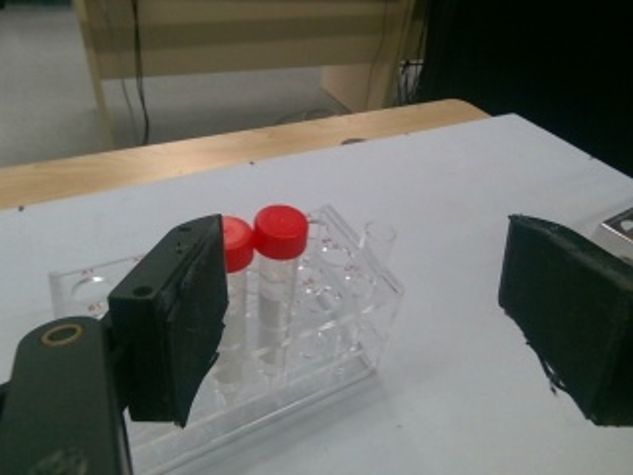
Input: Who is nearer to the camera, the spot at [327, 291] or the spot at [630, 289]?
Output: the spot at [630, 289]
Input: Is the spot at [527, 94] farther from the camera than the spot at [450, 218], or is it the other way around?
Output: the spot at [527, 94]
Input: Of the spot at [519, 22] and the spot at [450, 155], which has the smaller depth?
Output: the spot at [450, 155]
Input: Distance of the spot at [283, 117] from the lens? (Unit: centimetres)
Output: 205.1 centimetres
Input: Next, the distance between the spot at [450, 218] and the spot at [327, 291]. (Unit: centimetres)
Output: 21.8 centimetres
